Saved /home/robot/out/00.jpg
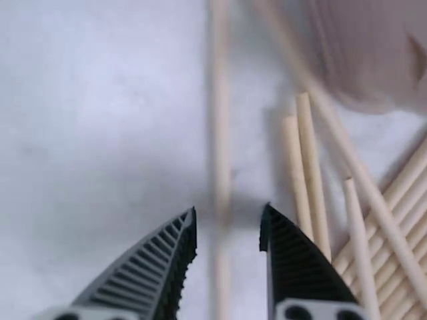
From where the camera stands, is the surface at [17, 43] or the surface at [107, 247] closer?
the surface at [17, 43]
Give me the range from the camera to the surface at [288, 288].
3.3 inches
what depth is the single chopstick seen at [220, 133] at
4.7 inches
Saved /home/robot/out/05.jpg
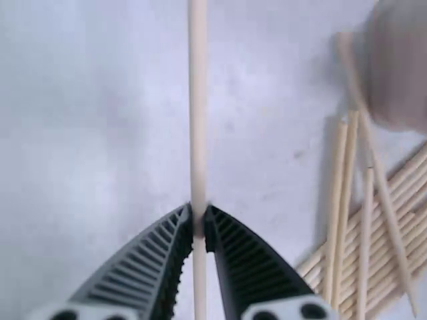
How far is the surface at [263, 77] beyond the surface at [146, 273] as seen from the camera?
2.6 inches
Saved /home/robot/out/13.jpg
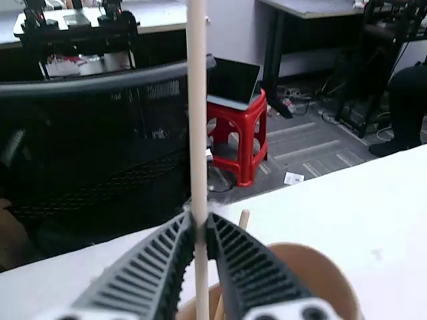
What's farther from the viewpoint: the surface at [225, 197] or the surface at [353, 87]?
the surface at [353, 87]
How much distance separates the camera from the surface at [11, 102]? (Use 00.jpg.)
4.5 inches
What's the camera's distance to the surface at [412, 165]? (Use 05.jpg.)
6.9 inches
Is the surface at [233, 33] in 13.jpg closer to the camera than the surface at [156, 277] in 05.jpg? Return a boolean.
false
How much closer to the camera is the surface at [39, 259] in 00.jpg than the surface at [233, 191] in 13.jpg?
56.9 inches
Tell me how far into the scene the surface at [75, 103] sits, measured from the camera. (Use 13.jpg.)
20.4 inches
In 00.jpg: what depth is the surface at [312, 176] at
4.8 inches
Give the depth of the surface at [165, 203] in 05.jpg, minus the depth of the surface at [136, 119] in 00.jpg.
2.7 inches
